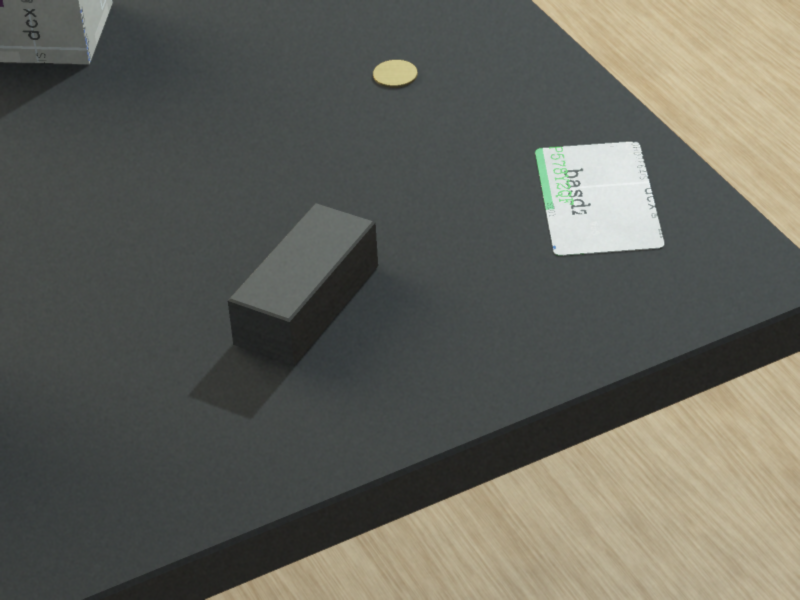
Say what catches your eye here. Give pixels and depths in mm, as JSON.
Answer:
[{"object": "block", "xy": [303, 284], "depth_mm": 971}]

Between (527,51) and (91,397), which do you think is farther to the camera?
(527,51)

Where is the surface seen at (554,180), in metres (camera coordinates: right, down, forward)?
(0.078, -0.061, 1.068)

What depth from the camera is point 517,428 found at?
939 millimetres

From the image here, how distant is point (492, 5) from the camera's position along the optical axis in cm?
119.2

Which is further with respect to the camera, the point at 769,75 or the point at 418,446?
the point at 769,75

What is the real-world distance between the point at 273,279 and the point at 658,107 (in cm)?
148.6

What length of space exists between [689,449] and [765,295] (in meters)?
1.010

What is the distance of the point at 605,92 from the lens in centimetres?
112.5

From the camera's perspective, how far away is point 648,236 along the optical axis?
1032 millimetres

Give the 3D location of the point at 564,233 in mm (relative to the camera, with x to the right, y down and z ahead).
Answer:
(81, -33, 1036)

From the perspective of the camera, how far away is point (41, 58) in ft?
3.821

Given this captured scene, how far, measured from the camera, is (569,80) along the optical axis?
1135mm

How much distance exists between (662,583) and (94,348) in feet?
3.227

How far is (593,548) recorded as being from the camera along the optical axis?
1902 mm

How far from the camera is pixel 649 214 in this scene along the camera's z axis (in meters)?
1.044

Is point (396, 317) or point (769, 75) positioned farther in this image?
point (769, 75)

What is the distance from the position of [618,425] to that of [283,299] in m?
0.165
